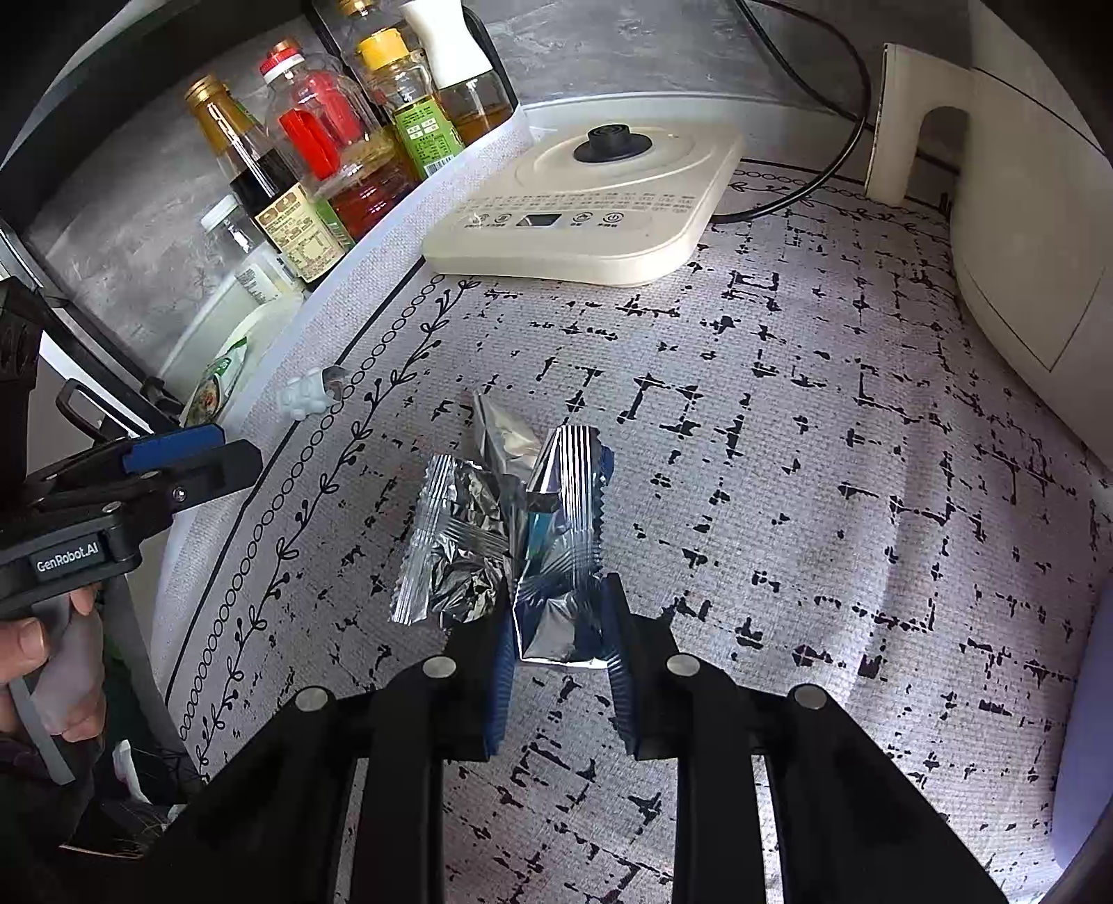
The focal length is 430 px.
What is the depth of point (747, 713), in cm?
6.5
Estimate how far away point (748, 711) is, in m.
0.068
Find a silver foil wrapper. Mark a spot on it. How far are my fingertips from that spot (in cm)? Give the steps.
Where the fingertips would meet: pixel (560, 594), depth ≈ 12.9 cm
Silver foil wrapper: pixel (458, 563), depth ≈ 13.2 cm
Ahead = object depth - fingertip depth = 13.2 - 12.9 = 0.3 cm
Right of the fingertips ≈ -3.3 cm
Down from the fingertips ≈ -0.9 cm
Distance = √(ahead² + right² + down²) = √(0.3² + (-3.3)² + (-0.9)²) = 3.4 cm
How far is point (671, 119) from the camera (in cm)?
24.9
